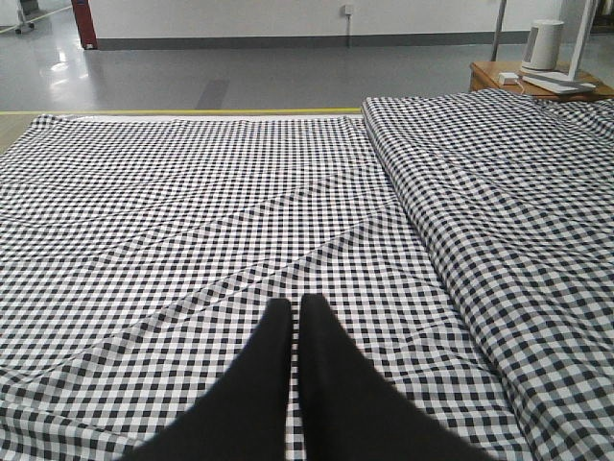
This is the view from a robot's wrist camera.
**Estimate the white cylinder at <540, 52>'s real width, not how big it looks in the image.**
0.4 feet

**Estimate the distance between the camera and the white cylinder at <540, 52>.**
6.2 feet

